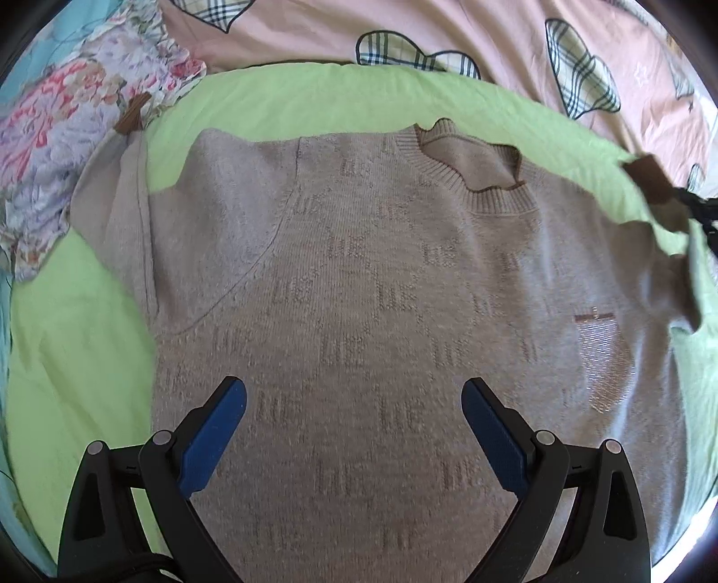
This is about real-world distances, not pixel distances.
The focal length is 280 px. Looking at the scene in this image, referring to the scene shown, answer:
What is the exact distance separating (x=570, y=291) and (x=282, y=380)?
0.768 ft

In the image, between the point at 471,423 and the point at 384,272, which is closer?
the point at 471,423

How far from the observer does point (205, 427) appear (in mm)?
72

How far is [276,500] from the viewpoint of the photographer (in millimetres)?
110

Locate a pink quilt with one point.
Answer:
(313, 32)

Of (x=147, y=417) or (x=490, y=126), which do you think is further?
(x=490, y=126)

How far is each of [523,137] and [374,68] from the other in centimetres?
23.7

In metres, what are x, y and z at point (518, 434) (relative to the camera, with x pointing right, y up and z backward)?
(0.050, -0.041, -0.067)

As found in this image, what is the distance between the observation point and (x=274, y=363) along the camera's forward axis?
146 millimetres

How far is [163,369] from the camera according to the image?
132 millimetres

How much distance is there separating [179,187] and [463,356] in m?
0.260

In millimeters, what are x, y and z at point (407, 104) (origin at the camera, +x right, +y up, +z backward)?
(66, 242, -272)

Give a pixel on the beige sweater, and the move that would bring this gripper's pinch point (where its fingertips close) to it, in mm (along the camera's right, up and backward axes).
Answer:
[359, 268], offset (4, 56, -48)

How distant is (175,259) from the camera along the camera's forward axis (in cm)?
16.6

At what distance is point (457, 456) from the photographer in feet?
0.419

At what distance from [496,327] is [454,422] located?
0.227 ft

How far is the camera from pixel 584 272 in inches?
7.74

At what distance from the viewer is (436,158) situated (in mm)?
222
